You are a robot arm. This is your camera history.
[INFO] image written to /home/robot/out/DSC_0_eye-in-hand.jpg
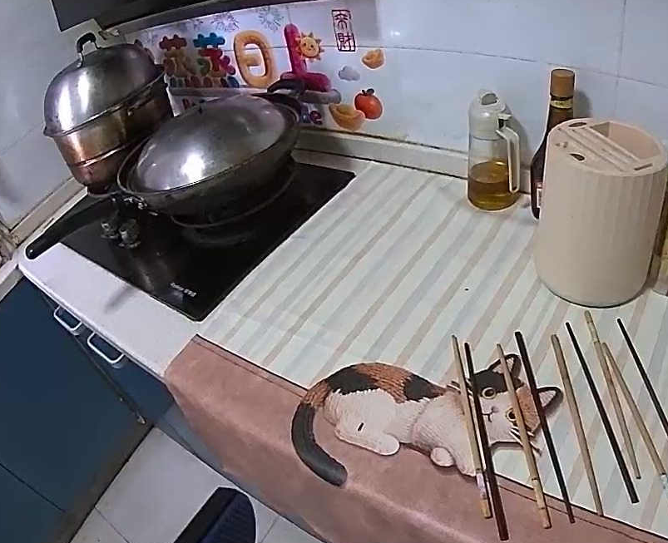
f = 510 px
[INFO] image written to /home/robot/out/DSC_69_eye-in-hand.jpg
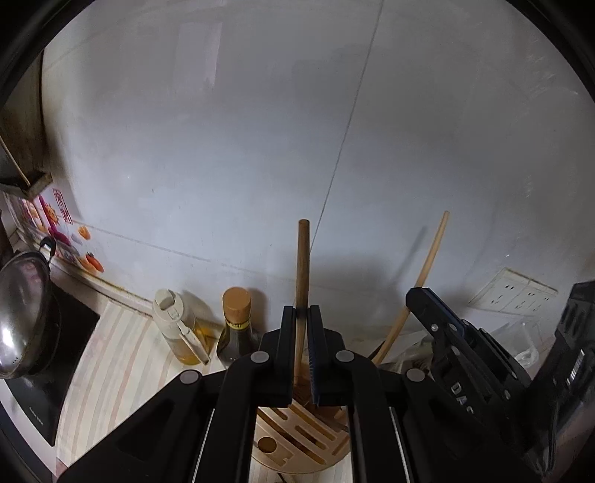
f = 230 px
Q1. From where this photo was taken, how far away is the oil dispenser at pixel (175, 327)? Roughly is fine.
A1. 27 centimetres

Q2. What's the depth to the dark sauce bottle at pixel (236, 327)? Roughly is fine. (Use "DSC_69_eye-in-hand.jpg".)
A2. 25 centimetres

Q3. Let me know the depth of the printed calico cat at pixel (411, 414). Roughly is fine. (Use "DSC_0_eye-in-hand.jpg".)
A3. 53 centimetres

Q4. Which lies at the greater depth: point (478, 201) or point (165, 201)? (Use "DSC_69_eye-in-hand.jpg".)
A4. point (165, 201)

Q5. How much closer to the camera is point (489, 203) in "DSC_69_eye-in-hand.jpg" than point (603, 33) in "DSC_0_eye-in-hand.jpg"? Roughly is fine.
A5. 39 centimetres

